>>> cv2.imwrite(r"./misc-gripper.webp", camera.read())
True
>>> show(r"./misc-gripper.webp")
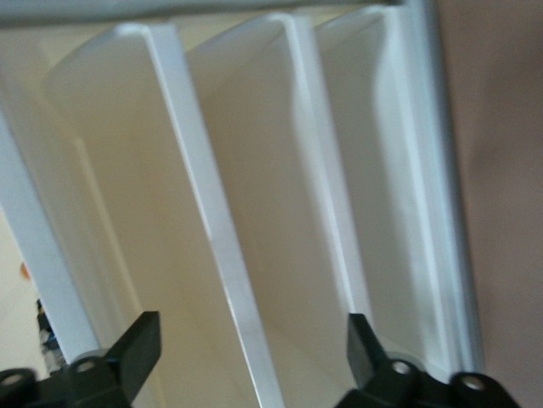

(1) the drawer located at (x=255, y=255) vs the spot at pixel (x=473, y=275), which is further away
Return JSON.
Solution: {"result": "drawer located at (x=255, y=255)"}
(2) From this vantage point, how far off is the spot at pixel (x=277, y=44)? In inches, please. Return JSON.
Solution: {"result_in": 7.0}
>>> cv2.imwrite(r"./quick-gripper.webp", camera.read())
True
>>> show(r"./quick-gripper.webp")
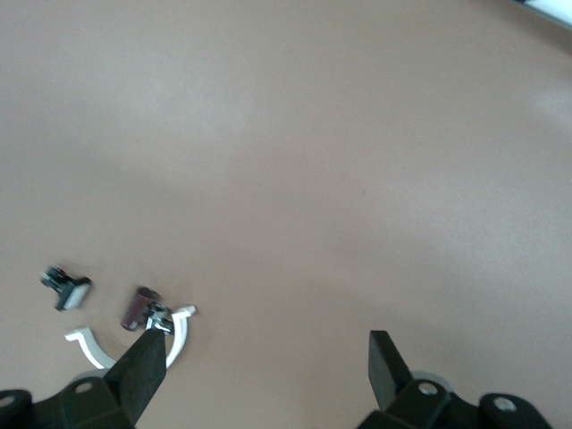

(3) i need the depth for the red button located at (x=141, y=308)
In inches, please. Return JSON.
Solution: {"result_in": 20.1}
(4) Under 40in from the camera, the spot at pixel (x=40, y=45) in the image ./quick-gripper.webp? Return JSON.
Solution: {"result": true}
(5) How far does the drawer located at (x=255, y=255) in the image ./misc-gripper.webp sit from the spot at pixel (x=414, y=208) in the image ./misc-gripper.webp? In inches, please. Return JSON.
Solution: {"result_in": 5.8}
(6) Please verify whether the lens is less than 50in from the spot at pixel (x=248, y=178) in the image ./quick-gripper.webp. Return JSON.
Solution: {"result": true}
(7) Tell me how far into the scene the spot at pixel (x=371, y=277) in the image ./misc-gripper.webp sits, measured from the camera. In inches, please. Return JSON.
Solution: {"result_in": 11.2}
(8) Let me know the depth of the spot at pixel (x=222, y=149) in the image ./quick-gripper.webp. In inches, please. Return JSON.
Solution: {"result_in": 19.6}
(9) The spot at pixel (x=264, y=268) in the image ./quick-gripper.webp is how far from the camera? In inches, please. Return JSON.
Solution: {"result_in": 20.4}
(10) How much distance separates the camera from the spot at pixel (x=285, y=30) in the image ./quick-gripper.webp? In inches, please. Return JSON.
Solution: {"result_in": 18.6}
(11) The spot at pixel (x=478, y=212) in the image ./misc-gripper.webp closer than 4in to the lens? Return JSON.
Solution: {"result": false}
